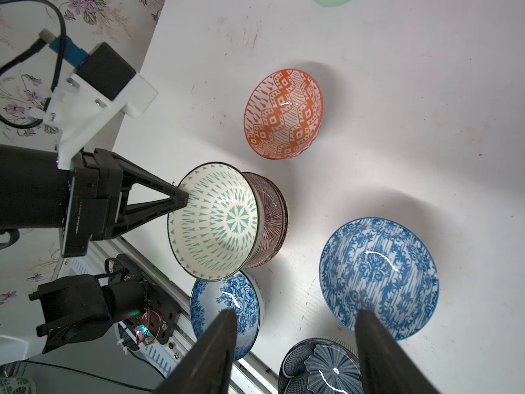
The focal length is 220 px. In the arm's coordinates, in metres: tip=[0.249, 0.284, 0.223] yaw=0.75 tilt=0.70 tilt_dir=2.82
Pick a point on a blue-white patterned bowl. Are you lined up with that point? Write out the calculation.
Blue-white patterned bowl: pixel (378, 270)
Going straight down, the gripper lands at: (351, 260)
Offset right in the image ≈ 0.031 m
Offset up in the image ≈ -0.010 m
Image right, in the arm's axes = (cos(yaw), sin(yaw)) = (cos(0.75), sin(0.75)) = (0.732, 0.682)
Image up, in the arm's axes = (-sin(yaw), cos(yaw)) = (-0.682, 0.732)
Move = offset right × image right + offset up × image up = 0.031 × (0.732, 0.682) + (-0.010) × (-0.682, 0.732) = (0.030, 0.014) m
Goal = tip + move = (0.249, 0.284) + (0.030, 0.014) = (0.279, 0.298) m
Length of the move = √(0.030² + 0.014²) = 0.033 m
Lined up (within 0.02 m)? 0.033 ≥ 0.02, so no
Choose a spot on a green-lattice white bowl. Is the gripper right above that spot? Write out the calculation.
Green-lattice white bowl: pixel (214, 230)
Going straight down, the gripper lands at: (351, 260)
Offset right in the image ≈ -0.158 m
Offset up in the image ≈ 0.034 m
Image right, in the arm's axes = (cos(yaw), sin(yaw)) = (cos(0.75), sin(0.75)) = (0.732, 0.682)
Image up, in the arm's axes = (-sin(yaw), cos(yaw)) = (-0.682, 0.732)
Move = offset right × image right + offset up × image up = -0.158 × (0.732, 0.682) + 0.034 × (-0.682, 0.732) = (-0.139, -0.083) m
Goal = tip + move = (0.249, 0.284) + (-0.139, -0.083) = (0.110, 0.201) m
Length of the move = √((-0.139)² + (-0.083)²) = 0.162 m
Lined up (within 0.02 m)? 0.162 ≥ 0.02, so no
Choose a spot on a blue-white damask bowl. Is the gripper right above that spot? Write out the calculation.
Blue-white damask bowl: pixel (236, 293)
Going straight down, the gripper lands at: (351, 260)
Offset right in the image ≈ -0.178 m
Offset up in the image ≈ -0.058 m
Image right, in the arm's axes = (cos(yaw), sin(yaw)) = (cos(0.75), sin(0.75)) = (0.732, 0.682)
Image up, in the arm's axes = (-sin(yaw), cos(yaw)) = (-0.682, 0.732)
Move = offset right × image right + offset up × image up = -0.178 × (0.732, 0.682) + (-0.058) × (-0.682, 0.732) = (-0.091, -0.164) m
Goal = tip + move = (0.249, 0.284) + (-0.091, -0.164) = (0.158, 0.120) m
Length of the move = √((-0.091)² + (-0.164)²) = 0.188 m
Lined up (within 0.02 m)? 0.188 ≥ 0.02, so no
